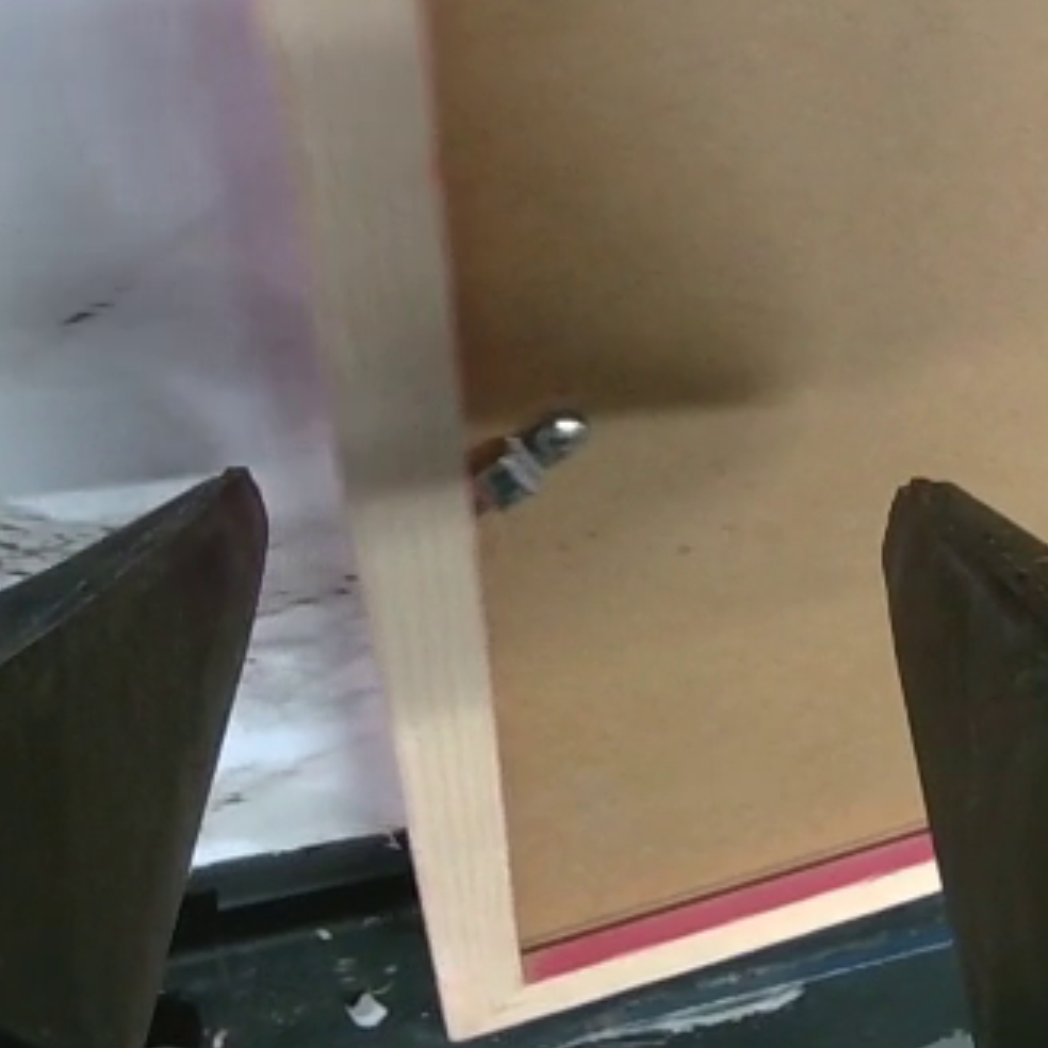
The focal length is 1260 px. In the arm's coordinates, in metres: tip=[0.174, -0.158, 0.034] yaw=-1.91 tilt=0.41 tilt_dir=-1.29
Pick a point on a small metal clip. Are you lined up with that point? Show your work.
Small metal clip: pixel (509, 468)
Going straight down, the gripper lands at: (547, 437)
Offset right in the image ≈ -0.005 m
Offset up in the image ≈ -0.003 m
Image right, in the arm's axes = (cos(yaw), sin(yaw)) = (cos(-1.91), sin(-1.91)) = (-0.333, -0.943)
Image up, in the arm's axes = (-sin(yaw), cos(yaw)) = (0.943, -0.333)
Move = offset right · image right + offset up · image up = -0.005 · (-0.333, -0.943) + (-0.003) · (0.943, -0.333) = (-0.001, 0.006) m
Target = tip + move = (0.174, -0.158) + (-0.001, 0.006) = (0.173, -0.152) m
Distance to move = √((-0.001)² + 0.006²) = 0.006 m
Lined up (within 0.02 m)? 0.006 < 0.02, so yes
